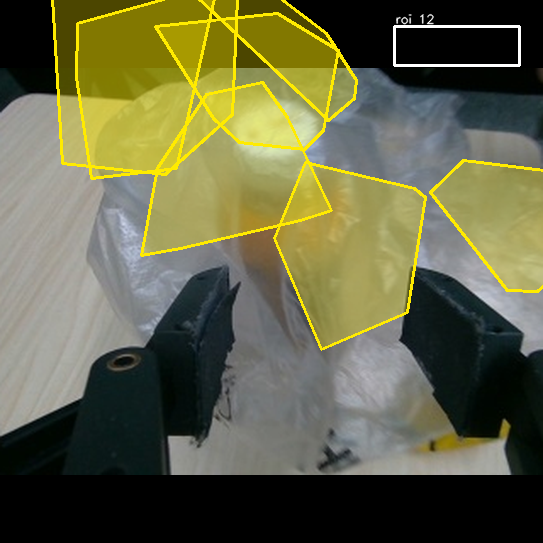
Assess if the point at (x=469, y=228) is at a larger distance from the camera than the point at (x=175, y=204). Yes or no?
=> yes
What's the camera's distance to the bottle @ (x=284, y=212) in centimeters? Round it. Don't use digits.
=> twelve centimetres
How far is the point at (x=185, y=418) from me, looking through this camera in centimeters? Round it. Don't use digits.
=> seven centimetres
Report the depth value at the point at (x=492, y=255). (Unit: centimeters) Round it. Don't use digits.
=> twenty-five centimetres
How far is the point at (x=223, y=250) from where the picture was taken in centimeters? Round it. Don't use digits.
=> thirteen centimetres
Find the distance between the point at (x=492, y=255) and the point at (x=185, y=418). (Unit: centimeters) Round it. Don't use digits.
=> twenty-five centimetres
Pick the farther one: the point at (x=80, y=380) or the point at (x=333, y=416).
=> the point at (x=80, y=380)
